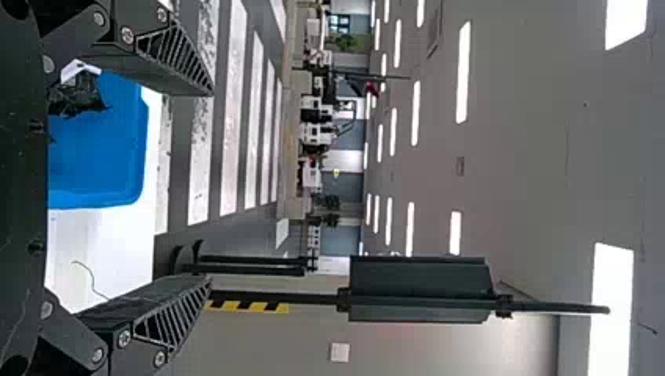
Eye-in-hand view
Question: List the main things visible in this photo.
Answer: Gripper fingers, blue bin, black crumpled item, white surface, dark stand, ceiling lights, plants, background equipment

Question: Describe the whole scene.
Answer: The view is turned on its side and shows a large indoor room with a striped-looking floor and rows of bright ceiling lights. Two dark gripper fingers reach in from the left, near a blue bin on a white surface with a crumpled black item at the bin. A tall dark stand with yellow and black striping rises nearby, with plants and white equipment farther back.

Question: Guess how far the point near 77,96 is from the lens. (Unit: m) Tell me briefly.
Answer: Roughly 0.34 metres from the viewpoint.

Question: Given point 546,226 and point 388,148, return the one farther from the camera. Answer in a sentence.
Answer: My answer is point 388,148.

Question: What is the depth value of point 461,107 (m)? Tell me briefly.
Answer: Approximately 4.21 metres.

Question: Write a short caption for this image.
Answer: Sideways gripper view of a blue bin in a large indoor room

